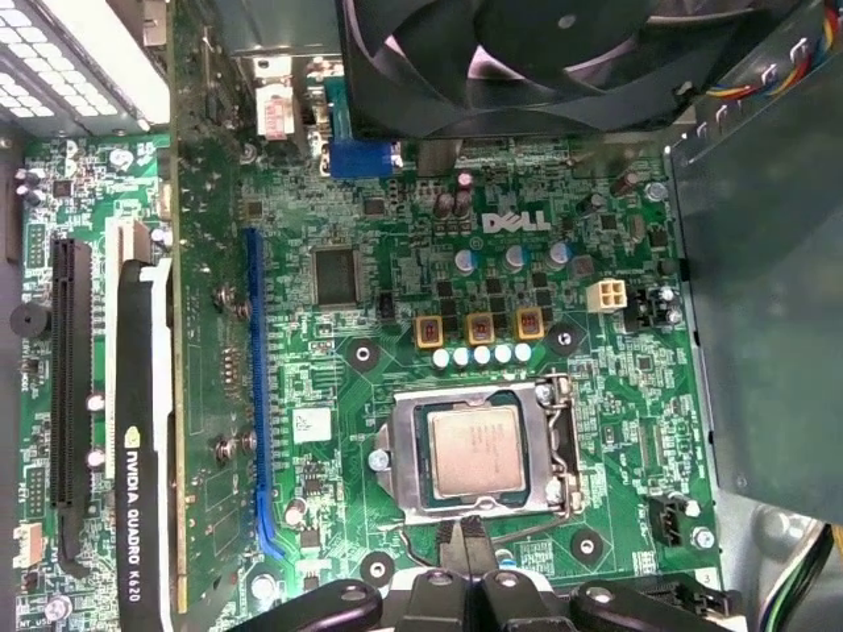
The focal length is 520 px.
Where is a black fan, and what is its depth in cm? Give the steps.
Pixel: (437, 69)
Edges: (345, 69), (725, 69)
Span in the image = 725 - 345 = 380 px
Real span ≈ 9.3 cm
Distance from the camera = focal length · real span / span in the image = 520 · 9.3 / 380 = 12.7 cm
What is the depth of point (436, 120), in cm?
14.3
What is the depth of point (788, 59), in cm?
15.1
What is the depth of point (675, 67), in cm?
13.3
